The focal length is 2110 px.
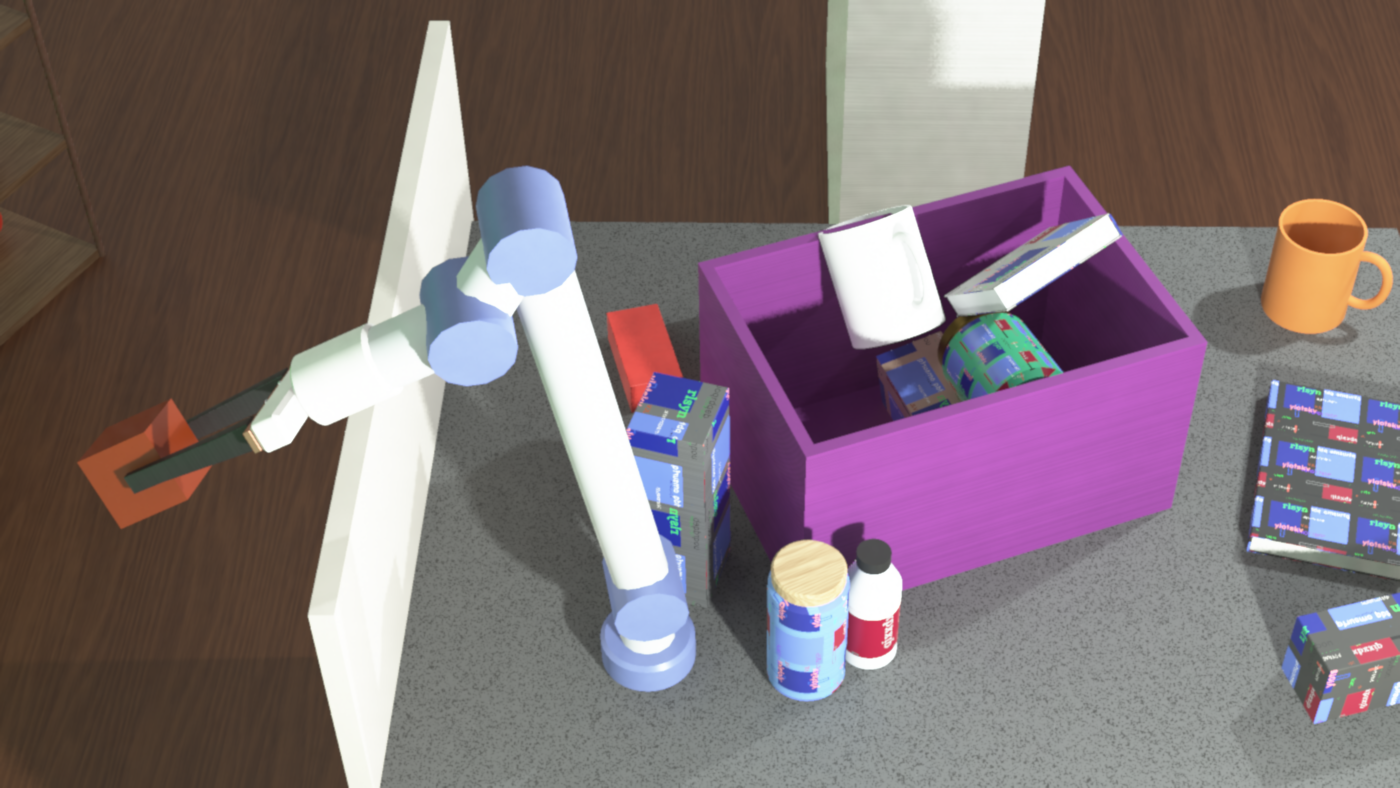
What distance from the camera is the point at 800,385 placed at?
6.820ft

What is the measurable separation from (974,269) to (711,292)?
0.295 meters

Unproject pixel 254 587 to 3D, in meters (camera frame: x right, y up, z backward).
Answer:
(-0.629, -0.273, -2.976)

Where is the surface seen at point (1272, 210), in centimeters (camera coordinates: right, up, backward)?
(95.3, 30.5, -350.7)

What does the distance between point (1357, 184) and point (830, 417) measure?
1797mm

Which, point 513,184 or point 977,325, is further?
point 977,325

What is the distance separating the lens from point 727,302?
1892mm

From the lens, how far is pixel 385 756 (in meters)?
1.820

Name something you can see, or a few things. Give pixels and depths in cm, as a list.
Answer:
- block (137, 452): 156.8 cm
- mug (882, 278): 190.9 cm

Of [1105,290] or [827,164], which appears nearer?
[1105,290]

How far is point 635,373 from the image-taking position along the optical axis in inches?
82.22

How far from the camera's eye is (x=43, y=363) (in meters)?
3.299

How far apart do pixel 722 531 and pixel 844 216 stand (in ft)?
3.669

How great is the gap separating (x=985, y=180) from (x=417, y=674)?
4.356 feet

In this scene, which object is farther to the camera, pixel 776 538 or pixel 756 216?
pixel 756 216

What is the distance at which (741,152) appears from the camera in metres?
3.636

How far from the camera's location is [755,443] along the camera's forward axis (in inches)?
74.98

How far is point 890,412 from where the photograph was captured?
2.085 meters
